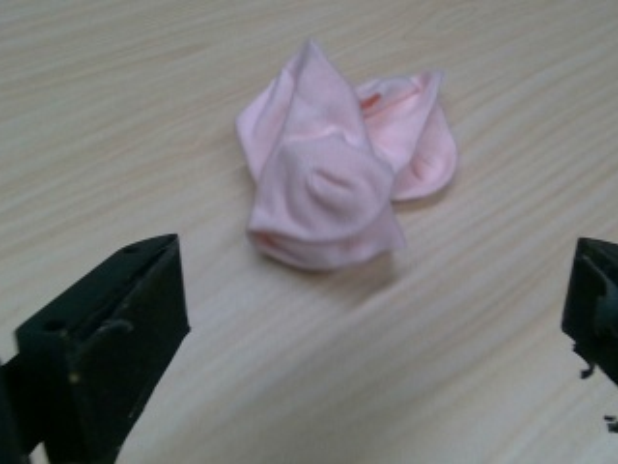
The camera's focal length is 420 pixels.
Tell me how far it is between the crumpled pink cloth at (337,169) and the spot at (514,300). (Unit: cm) 9.9 centimeters
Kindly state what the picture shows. The picture shows a crumpled pink cloth on a light wood-grain surface, with black gripper fingers at either side.
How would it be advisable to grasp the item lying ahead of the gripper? Pinch a raised fold gently.
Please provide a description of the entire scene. A crumpled piece of pink fabric rests on a pale surface with a wood-grain pattern. Two dark gripper fingers are partly visible at the left and right edges of the view. No other separate objects are apparent on the surface.
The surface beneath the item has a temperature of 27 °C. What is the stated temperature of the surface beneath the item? The stated temperature of the surface is 27 °C.
